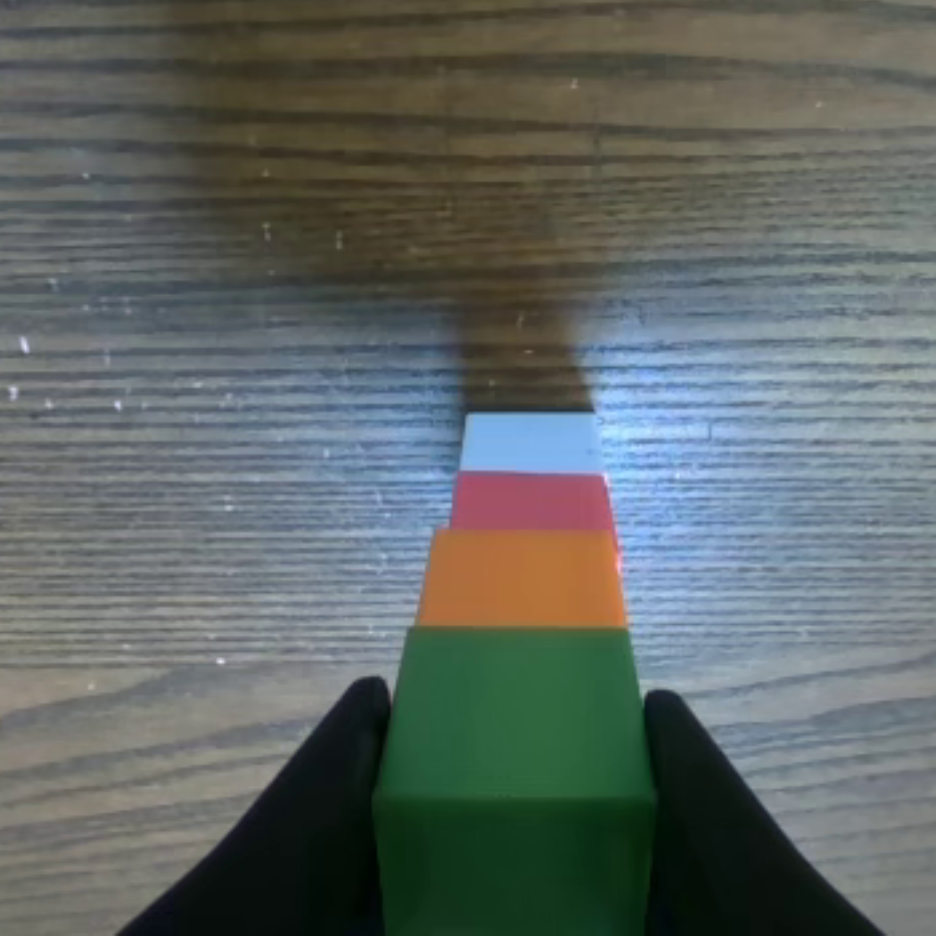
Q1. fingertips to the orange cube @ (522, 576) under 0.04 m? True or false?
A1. True

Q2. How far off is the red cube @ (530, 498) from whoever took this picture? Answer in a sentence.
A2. The depth is 0.133 m.

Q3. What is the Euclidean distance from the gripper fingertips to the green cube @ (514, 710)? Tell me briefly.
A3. Close to 0.015 m.

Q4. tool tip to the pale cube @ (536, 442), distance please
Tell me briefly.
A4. My estimate: 0.070 m.

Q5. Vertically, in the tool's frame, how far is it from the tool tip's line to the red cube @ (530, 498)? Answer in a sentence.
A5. It's 0.007 m up.

